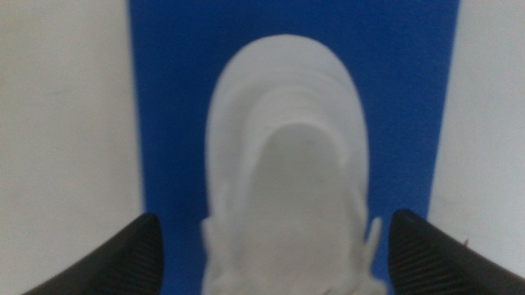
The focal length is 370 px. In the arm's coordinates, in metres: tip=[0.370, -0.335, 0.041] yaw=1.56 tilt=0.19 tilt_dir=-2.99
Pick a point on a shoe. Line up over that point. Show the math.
Shoe: at (287, 165)
Going straight down, the gripper lands at: (277, 216)
Gap right in the image ≈ 0.004 m
Gap up in the image ≈ 0.019 m
Image right, in the arm's axes = (cos(yaw), sin(yaw)) = (cos(1.56), sin(1.56)) = (0.011, 1.000)
Image up, in the arm's axes = (-sin(yaw), cos(yaw)) = (-1.000, 0.011)
Move = gap right * image right + gap up * image up = 0.004 * (0.011, 1.000) + 0.019 * (-1.000, 0.011) = (-0.019, 0.004) m
Target = tip + move = (0.370, -0.335) + (-0.019, 0.004) = (0.351, -0.331) m
Length of the move = sqrt((-0.019)^2 + 0.004^2) = 0.019 m
Lined up to begin with (within 0.02 m)? 0.019 < 0.02, so yes
